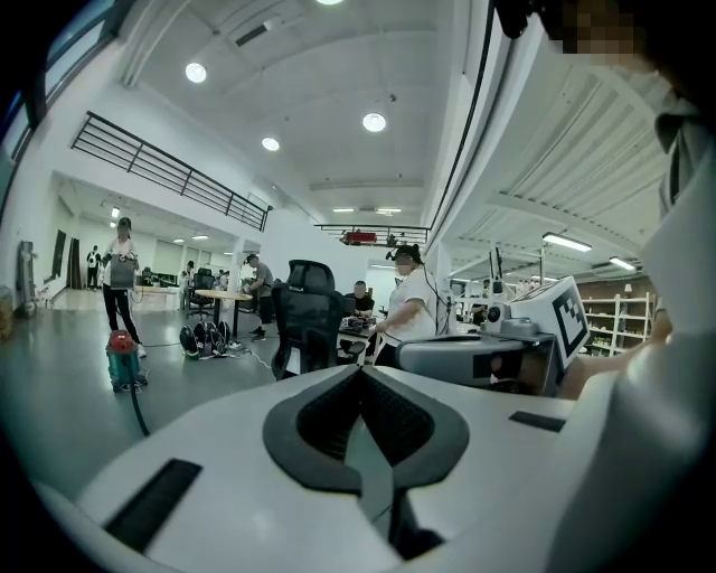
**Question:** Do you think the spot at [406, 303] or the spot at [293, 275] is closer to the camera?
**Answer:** The spot at [293, 275]

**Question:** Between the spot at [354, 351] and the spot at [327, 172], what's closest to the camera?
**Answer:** The spot at [354, 351]

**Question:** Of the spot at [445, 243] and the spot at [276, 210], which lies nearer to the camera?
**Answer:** The spot at [445, 243]

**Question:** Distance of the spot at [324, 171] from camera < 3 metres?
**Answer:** No

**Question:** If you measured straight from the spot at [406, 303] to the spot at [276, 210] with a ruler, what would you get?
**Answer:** 6.33 metres

